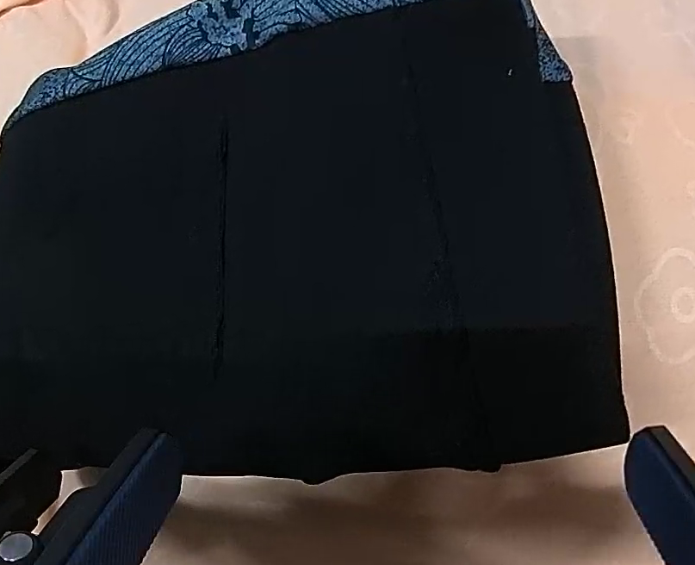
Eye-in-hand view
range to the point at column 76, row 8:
34 centimeters
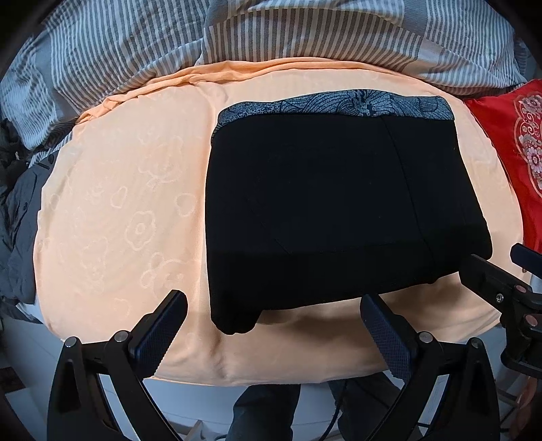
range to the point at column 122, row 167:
24 centimeters
